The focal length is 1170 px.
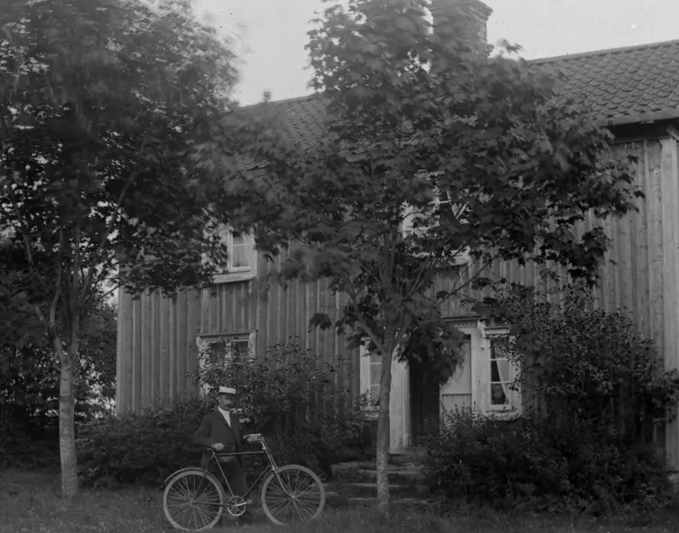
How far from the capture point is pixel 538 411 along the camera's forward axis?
16504 mm

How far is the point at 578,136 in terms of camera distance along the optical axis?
1250 cm

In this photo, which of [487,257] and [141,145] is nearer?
[487,257]

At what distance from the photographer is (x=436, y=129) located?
41.7ft

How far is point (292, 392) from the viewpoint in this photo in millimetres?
18119

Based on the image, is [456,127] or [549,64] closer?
[456,127]

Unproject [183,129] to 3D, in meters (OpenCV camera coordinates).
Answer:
(-2.10, -1.84, 15.62)

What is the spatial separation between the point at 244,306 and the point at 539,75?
8.59 meters

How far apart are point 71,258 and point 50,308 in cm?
77

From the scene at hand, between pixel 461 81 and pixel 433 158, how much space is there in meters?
0.88

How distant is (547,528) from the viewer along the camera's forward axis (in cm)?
1344

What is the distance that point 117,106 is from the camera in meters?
15.3

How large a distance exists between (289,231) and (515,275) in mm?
5769

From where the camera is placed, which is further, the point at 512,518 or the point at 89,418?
the point at 89,418

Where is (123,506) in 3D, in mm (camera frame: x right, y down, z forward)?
(-2781, 3093, 15083)

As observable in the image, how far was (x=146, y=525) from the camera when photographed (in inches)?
513

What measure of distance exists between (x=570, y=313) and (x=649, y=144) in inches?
107

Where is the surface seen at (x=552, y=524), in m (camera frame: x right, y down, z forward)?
(2.50, 3.02, 13.92)

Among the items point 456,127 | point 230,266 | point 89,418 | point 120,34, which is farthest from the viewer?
point 89,418

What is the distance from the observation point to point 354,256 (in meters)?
12.2

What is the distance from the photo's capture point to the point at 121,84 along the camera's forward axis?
15.1m

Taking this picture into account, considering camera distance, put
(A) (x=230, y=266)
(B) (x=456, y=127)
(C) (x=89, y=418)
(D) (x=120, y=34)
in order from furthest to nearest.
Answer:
1. (C) (x=89, y=418)
2. (A) (x=230, y=266)
3. (D) (x=120, y=34)
4. (B) (x=456, y=127)

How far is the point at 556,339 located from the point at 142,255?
5968 millimetres
